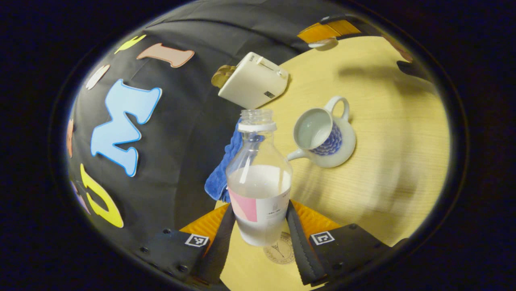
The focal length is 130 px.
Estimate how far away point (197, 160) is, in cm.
42.4
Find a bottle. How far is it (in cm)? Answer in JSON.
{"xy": [259, 169], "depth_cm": 9.4}
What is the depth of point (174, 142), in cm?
38.0
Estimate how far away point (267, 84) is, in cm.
34.9
